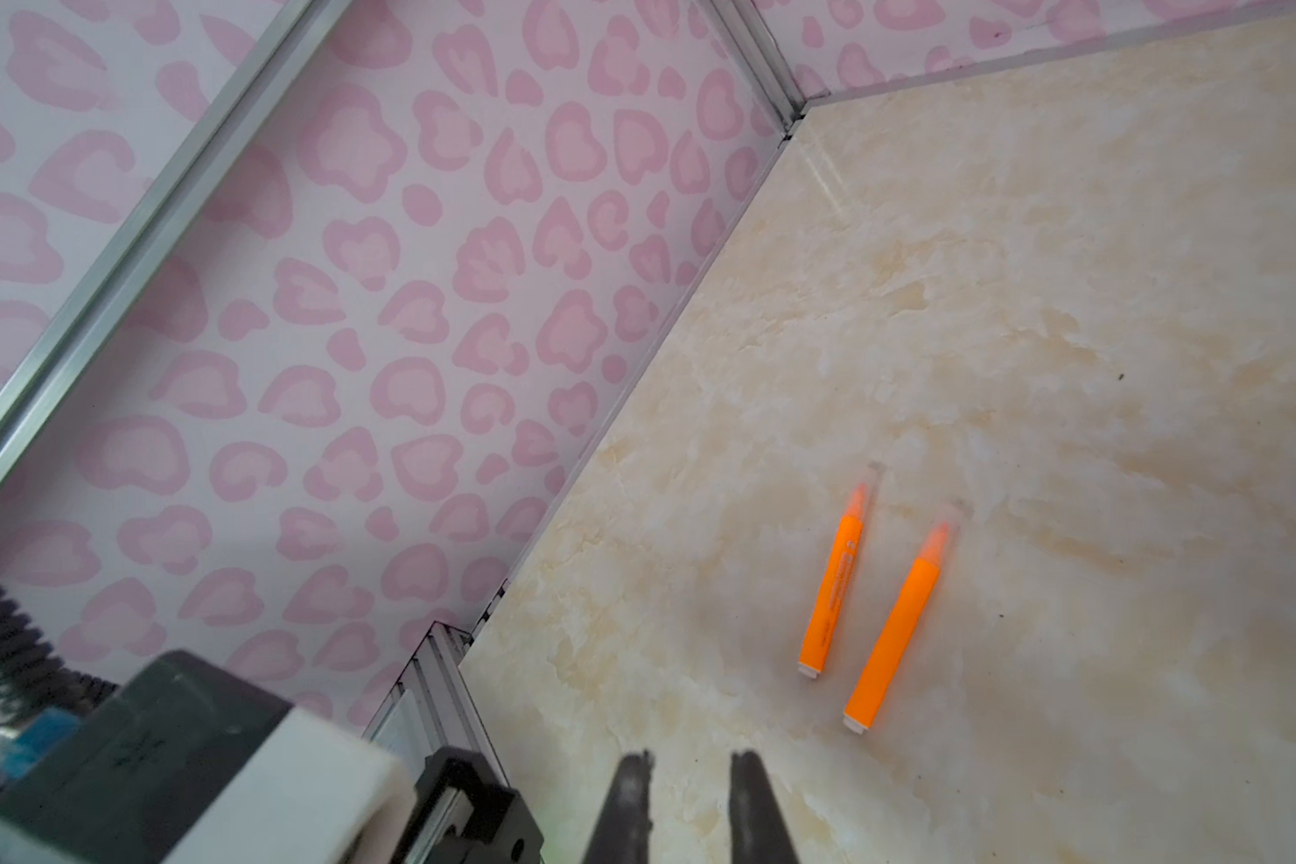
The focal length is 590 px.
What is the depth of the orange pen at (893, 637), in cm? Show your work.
Physical span ≈ 13.6 cm
Endpoints: (852, 729), (954, 504)
Span in the image = √((954 − 852)² + (729 − 504)²) = 247 px
Distance = focal length × physical span ÷ span in the image = 590 × 13.6 ÷ 247 = 32.5 cm
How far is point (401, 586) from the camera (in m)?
0.66
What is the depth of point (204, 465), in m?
0.53
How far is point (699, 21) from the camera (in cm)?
66.4
